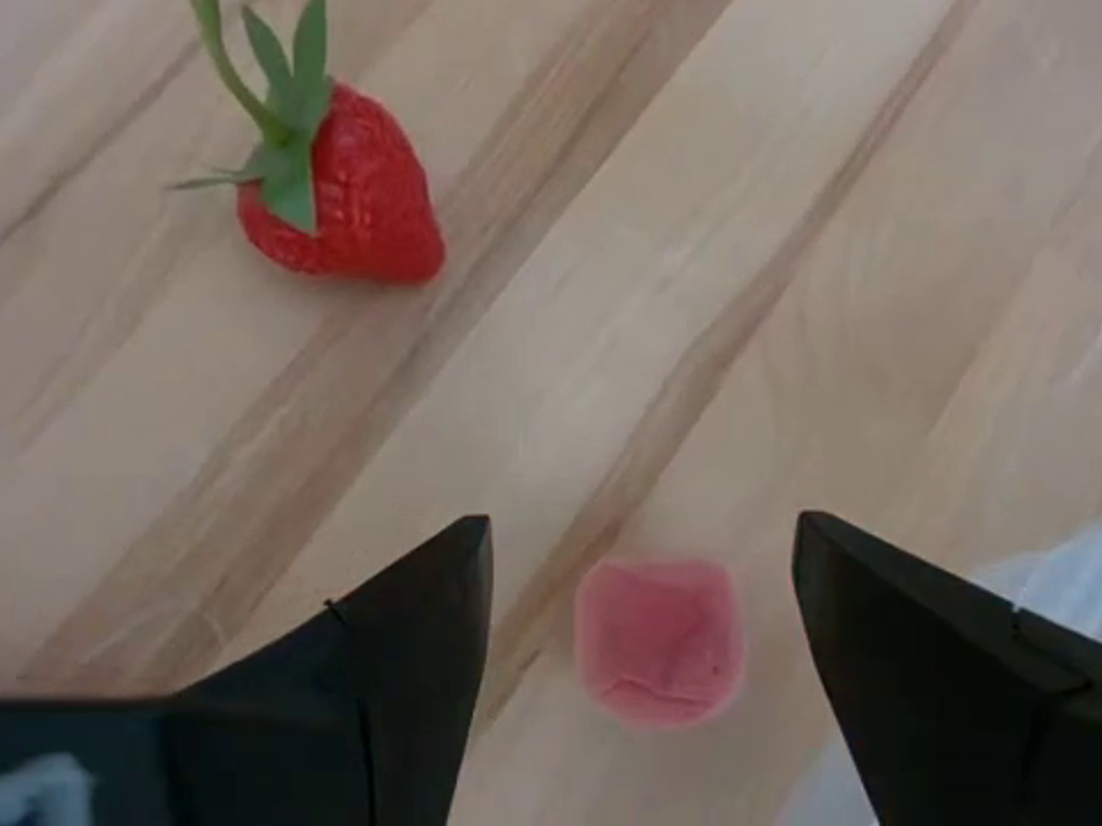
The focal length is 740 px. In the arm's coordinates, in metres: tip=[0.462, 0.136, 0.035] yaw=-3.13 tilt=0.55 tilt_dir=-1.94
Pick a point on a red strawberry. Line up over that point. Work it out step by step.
Red strawberry: pixel (334, 214)
Where the gripper would land: (582, 538)
Offset right in the image ≈ -0.046 m
Offset up in the image ≈ 0.050 m
Image right, in the arm's axes = (cos(yaw), sin(yaw)) = (cos(-3.13), sin(-3.13)) = (-1.000, -0.012)
Image up, in the arm's axes = (-sin(yaw), cos(yaw)) = (0.012, -1.000)
Move = offset right × image right + offset up × image up = -0.046 × (-1.000, -0.012) + 0.050 × (0.012, -1.000) = (0.047, -0.049) m
Target = tip + move = (0.462, 0.136) + (0.047, -0.049) = (0.509, 0.087) m
Distance to move = √(0.047² + (-0.049)²) = 0.068 m
Lined up to begin with (within 0.02 m)? 0.068 ≥ 0.02, so no
